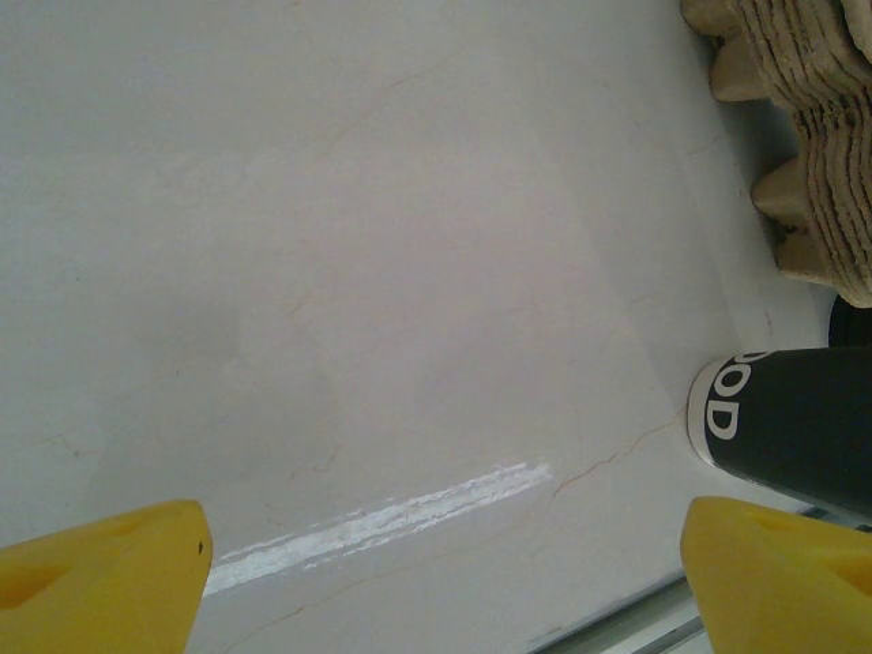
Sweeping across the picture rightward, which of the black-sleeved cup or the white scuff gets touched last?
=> The black-sleeved cup
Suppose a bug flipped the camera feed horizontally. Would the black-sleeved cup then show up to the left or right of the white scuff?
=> Left
